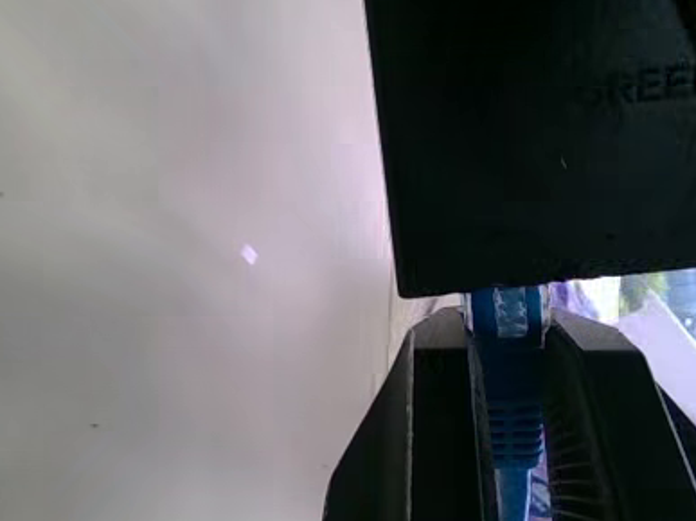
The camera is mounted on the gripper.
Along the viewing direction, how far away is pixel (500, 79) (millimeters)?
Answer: The camera sees pixel (500, 79) at a depth of 73 mm.
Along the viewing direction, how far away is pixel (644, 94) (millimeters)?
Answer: The camera sees pixel (644, 94) at a depth of 71 mm.
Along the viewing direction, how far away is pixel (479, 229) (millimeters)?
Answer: The camera sees pixel (479, 229) at a depth of 77 mm.
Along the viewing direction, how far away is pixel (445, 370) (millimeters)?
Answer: The camera sees pixel (445, 370) at a depth of 75 mm.
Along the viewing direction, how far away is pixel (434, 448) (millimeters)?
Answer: The camera sees pixel (434, 448) at a depth of 67 mm.
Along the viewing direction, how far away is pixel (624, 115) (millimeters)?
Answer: The camera sees pixel (624, 115) at a depth of 72 mm.
